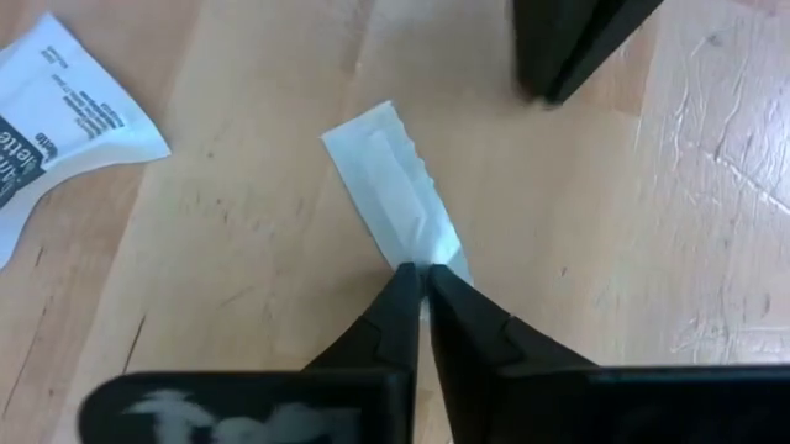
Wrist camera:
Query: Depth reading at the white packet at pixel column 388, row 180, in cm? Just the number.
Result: 9.5
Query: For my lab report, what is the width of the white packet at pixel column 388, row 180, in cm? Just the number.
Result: 1.8
